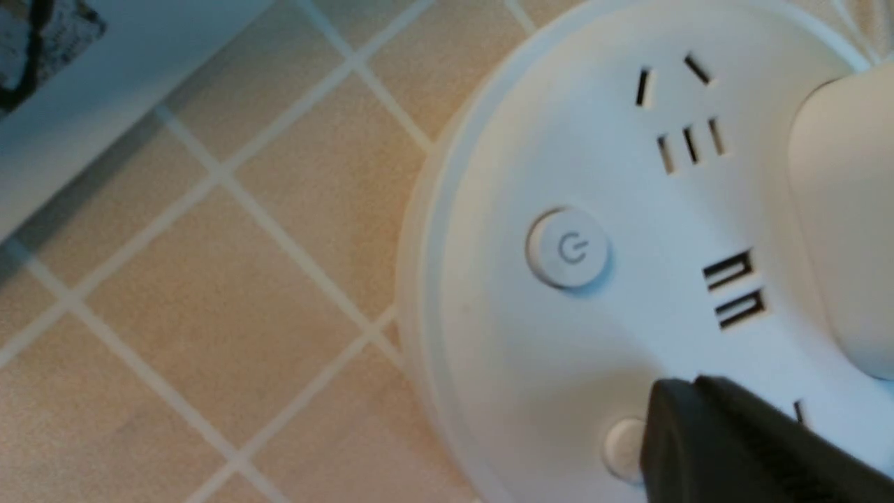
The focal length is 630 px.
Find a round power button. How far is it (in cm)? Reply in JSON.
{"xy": [566, 238], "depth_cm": 12.1}
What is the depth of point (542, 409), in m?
0.122
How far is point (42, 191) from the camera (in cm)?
12.4
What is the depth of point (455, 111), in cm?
14.7
